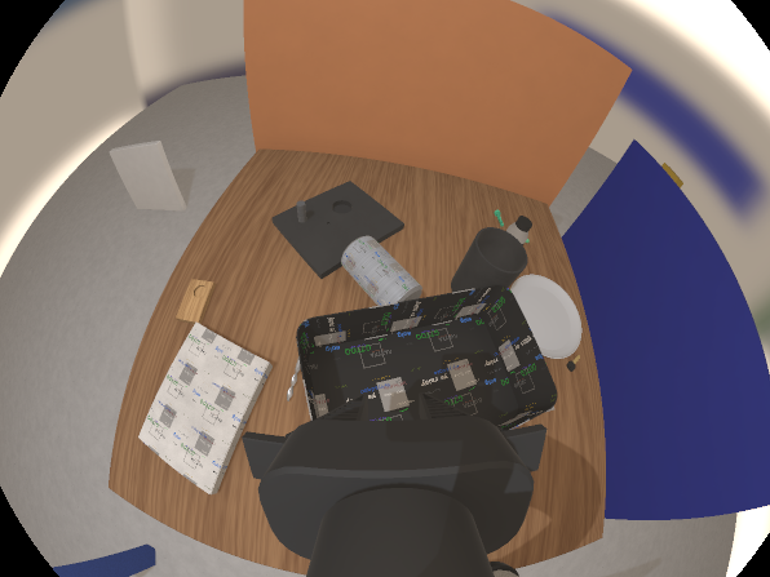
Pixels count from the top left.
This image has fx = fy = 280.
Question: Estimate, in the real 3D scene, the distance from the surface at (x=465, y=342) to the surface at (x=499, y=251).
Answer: 0.16 m

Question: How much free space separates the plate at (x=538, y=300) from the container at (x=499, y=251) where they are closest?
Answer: 0.02 m

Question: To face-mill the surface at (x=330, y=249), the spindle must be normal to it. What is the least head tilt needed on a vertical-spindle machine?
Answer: 0 deg

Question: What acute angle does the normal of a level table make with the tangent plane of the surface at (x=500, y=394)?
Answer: 90 deg

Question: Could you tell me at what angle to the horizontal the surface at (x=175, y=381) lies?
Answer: 0 deg

